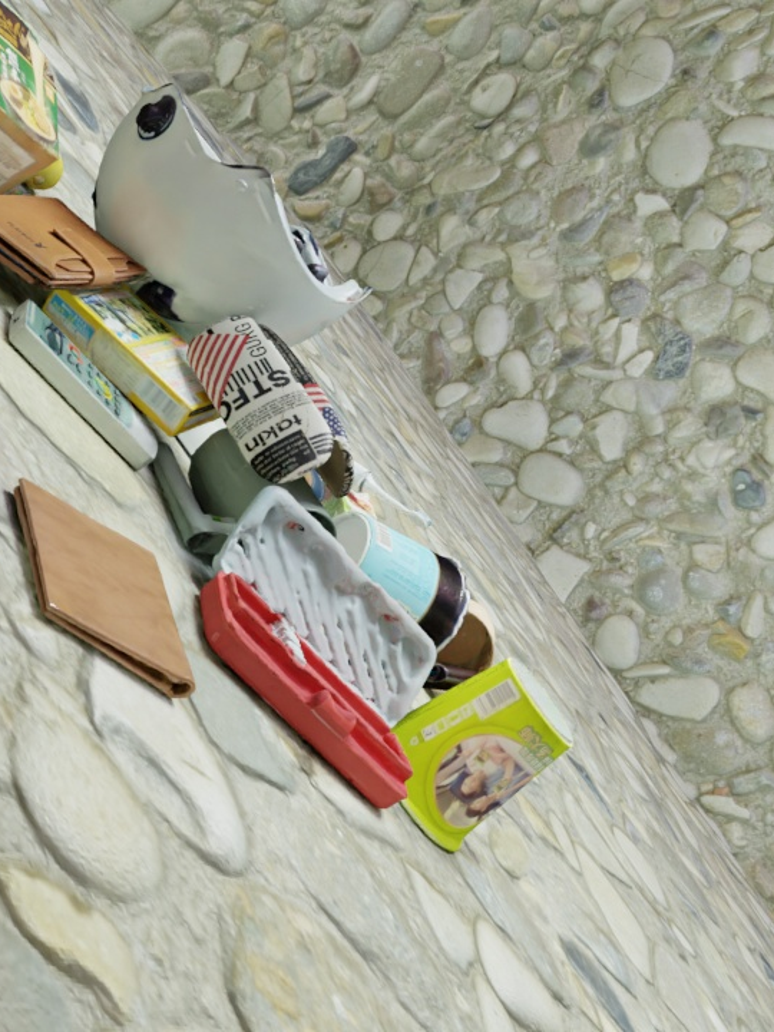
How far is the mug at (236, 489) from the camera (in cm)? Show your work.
Endpoints: (172, 523), (312, 486)
Actual size: about 10.6 cm
Size in pixels = sqrt((312 - 172)^2 + (523 - 486)^2) = 145 px
Focal length: about 1320 px
Distance = focal length * actual size / size in pixels = 1320 * 10.6 / 145 = 96.5 cm
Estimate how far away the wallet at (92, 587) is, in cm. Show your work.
Endpoints: (20, 480), (188, 695)
Actual size: about 14.8 cm
Size in pixels = sqrt((188 - 20)^2 + (695 - 480)^2) = 273 px
Distance = focal length * actual size / size in pixels = 1320 * 14.8 / 273 = 71.6 cm
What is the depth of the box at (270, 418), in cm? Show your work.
Endpoints: (226, 319), (337, 497)
Actual size: about 15.3 cm
Size in pixels = sqrt((337 - 226)^2 + (497 - 319)^2) = 210 px
Distance = focal length * actual size / size in pixels = 1320 * 15.3 / 210 = 96.2 cm
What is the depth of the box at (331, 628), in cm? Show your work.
Endpoints: (211, 567), (411, 767)
Actual size: about 19.4 cm
Size in pixels = sqrt((411 - 211)^2 + (767 - 567)^2) = 283 px
Distance = focal length * actual size / size in pixels = 1320 * 19.4 / 283 = 90.5 cm
